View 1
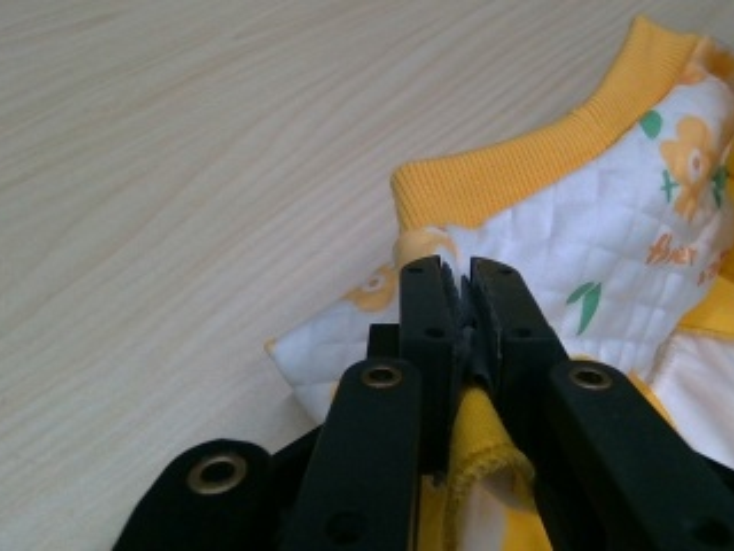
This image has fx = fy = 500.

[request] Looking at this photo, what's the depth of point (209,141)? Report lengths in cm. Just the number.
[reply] 23.7
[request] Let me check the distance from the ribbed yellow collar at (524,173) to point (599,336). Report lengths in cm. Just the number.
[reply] 5.3
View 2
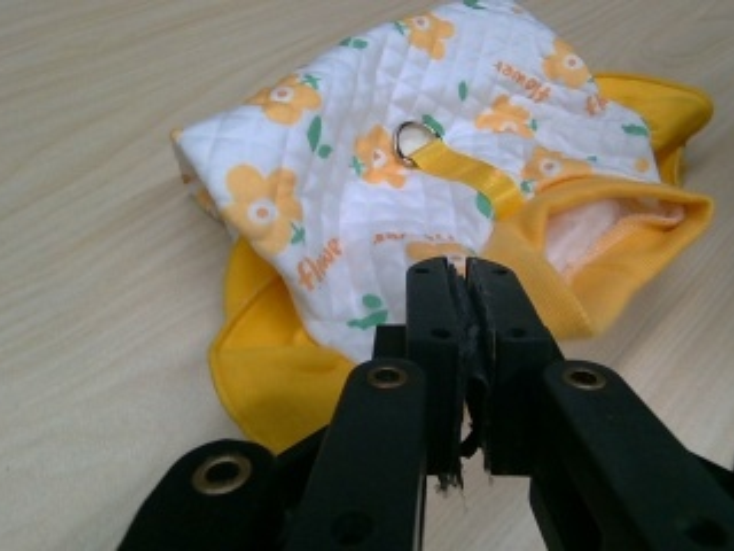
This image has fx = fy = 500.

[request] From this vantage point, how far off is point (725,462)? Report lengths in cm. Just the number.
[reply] 17.2
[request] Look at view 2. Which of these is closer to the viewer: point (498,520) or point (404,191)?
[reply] point (498,520)
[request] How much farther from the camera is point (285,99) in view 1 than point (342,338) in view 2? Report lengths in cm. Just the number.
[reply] 9.9
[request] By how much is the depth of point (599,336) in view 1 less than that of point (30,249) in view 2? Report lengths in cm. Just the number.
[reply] 5.3
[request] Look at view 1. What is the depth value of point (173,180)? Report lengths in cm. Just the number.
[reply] 22.4
